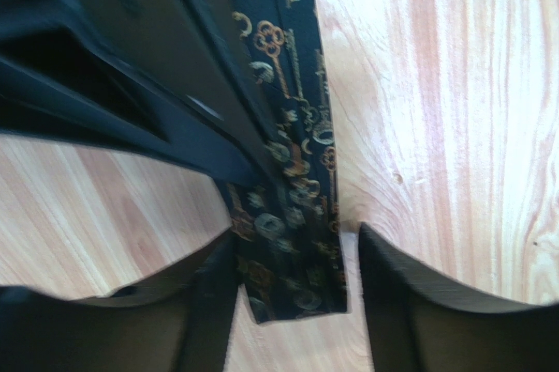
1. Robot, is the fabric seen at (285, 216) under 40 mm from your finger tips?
yes
